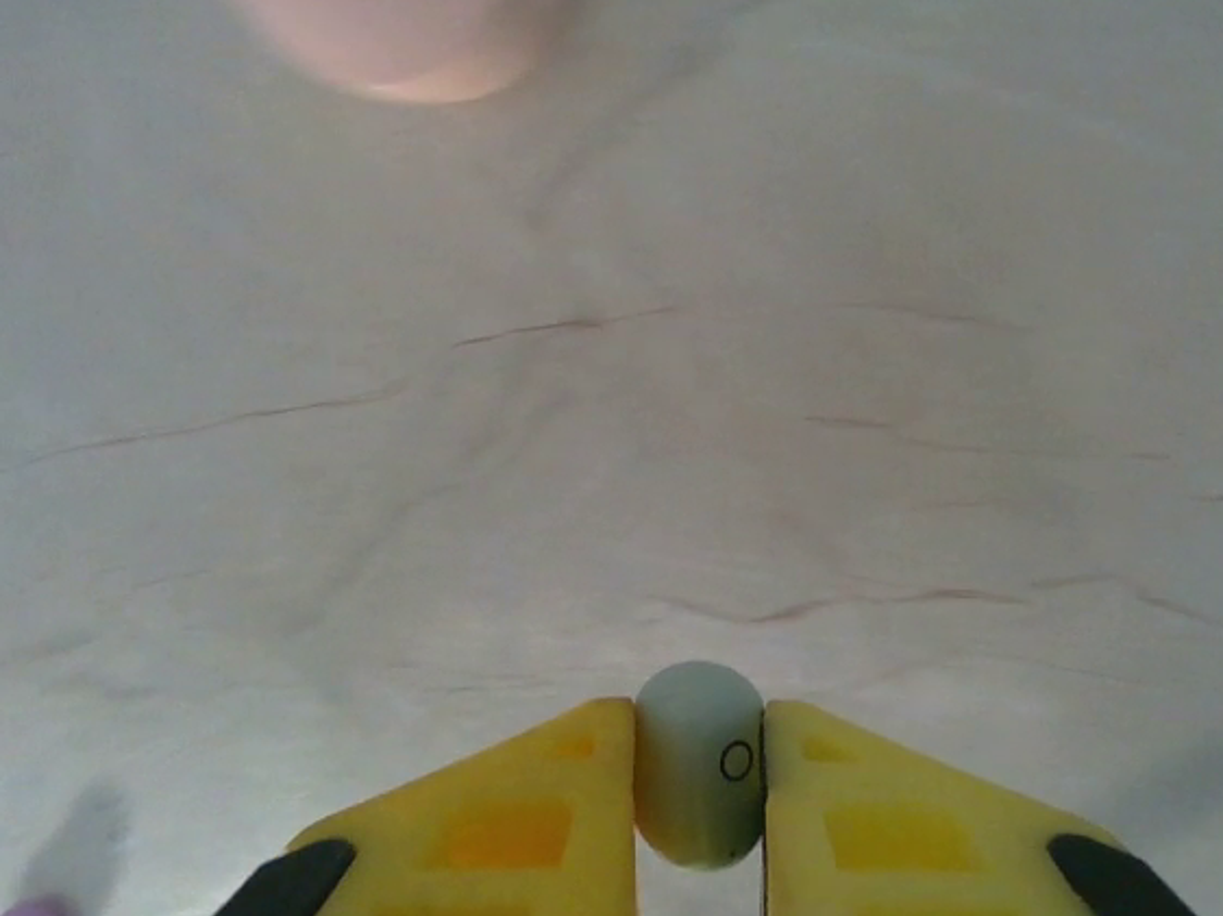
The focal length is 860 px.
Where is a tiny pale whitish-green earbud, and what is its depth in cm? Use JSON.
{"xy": [699, 762], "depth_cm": 8.5}
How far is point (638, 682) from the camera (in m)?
0.142
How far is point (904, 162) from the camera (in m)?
0.112
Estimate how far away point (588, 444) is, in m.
0.134
